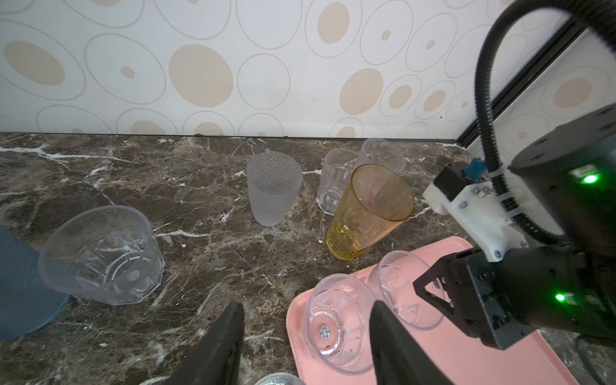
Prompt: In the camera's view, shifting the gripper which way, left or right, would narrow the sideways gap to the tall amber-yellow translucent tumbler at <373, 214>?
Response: right

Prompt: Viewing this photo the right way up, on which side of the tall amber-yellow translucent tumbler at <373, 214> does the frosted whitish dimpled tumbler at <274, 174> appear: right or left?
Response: left

